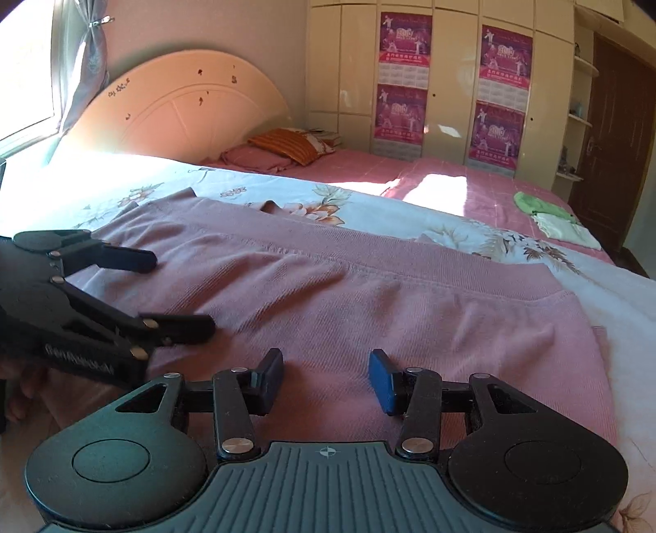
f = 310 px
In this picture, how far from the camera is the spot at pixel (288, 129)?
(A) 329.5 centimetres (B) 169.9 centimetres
B
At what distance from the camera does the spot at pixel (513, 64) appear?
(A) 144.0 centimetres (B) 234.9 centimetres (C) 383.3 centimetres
A
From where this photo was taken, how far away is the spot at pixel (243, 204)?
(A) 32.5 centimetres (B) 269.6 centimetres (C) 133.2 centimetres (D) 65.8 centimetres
A
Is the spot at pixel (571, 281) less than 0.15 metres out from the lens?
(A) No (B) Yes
A
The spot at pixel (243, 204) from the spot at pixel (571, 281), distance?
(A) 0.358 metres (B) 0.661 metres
A
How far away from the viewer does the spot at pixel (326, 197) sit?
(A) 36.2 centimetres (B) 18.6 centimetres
A
